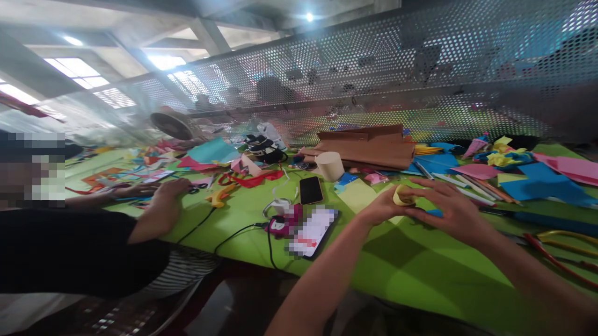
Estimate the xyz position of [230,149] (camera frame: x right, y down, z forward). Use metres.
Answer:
(-0.389, -0.147, 1.046)

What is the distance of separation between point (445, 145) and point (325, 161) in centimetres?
48.3

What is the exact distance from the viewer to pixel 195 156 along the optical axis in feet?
3.138

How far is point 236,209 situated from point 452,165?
2.475ft

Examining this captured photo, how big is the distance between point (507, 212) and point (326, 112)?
1530 mm

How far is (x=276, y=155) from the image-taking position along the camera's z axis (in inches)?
30.87

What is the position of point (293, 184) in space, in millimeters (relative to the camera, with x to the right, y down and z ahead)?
(-14, 80, 586)

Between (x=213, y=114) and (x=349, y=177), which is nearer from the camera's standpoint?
(x=349, y=177)

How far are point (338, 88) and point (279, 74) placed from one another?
3.173 metres

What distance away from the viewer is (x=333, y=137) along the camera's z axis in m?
0.667

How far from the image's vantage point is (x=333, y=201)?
1.464 feet

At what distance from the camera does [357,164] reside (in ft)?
1.660

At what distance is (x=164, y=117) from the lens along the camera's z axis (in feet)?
2.975

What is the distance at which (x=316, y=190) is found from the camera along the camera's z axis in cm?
50.0

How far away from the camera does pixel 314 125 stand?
1081mm

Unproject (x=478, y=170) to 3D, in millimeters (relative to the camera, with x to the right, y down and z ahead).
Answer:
(534, 12, 318)

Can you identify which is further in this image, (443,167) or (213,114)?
(213,114)

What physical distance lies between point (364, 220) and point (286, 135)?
0.795 metres

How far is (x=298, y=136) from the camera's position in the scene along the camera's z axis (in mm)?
950

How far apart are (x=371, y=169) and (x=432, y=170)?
8.50 inches
